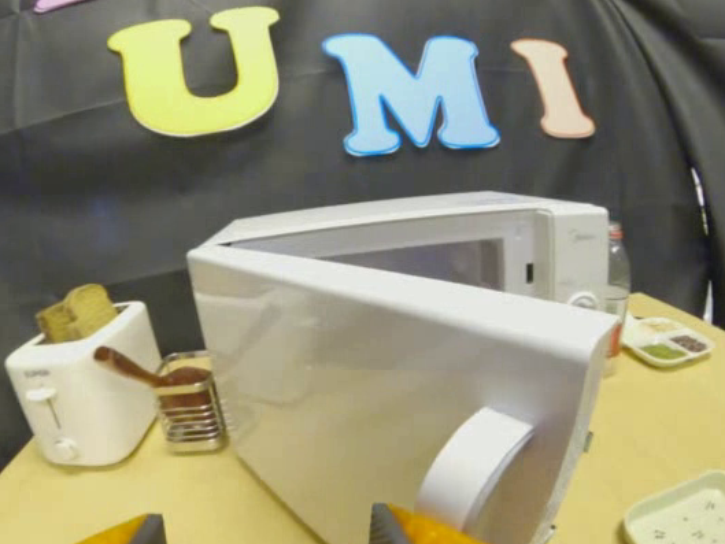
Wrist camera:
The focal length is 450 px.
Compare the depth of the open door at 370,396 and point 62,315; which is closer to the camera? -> The open door at 370,396.
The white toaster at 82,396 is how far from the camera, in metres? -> 0.394 m.
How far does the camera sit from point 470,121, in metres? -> 0.912 m.
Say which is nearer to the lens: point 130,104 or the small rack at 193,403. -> The small rack at 193,403.
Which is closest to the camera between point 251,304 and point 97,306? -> Point 251,304.
